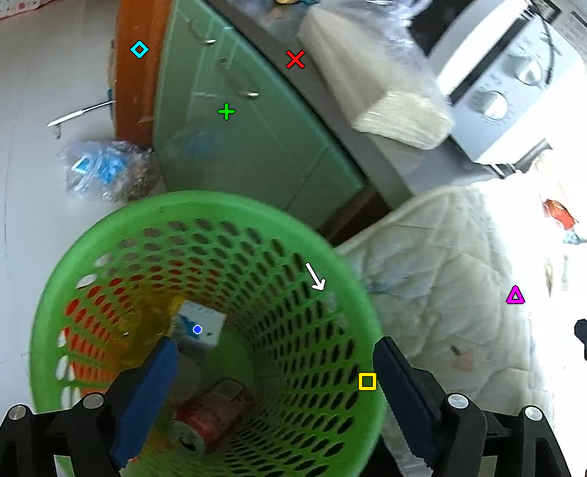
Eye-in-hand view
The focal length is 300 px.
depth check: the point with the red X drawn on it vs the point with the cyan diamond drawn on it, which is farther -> point with the cyan diamond drawn on it
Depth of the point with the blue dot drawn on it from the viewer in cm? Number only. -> 29.5
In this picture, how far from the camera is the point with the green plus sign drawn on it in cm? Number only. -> 48.9
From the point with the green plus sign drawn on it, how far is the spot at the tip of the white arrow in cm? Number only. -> 38.6
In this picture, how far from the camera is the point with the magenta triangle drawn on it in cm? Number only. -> 24.7
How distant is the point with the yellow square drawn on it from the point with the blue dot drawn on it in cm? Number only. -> 18.4
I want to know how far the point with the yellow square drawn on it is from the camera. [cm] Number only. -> 21.7
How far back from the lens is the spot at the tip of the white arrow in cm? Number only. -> 26.0
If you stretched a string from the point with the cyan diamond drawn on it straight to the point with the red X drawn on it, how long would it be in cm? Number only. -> 67.3
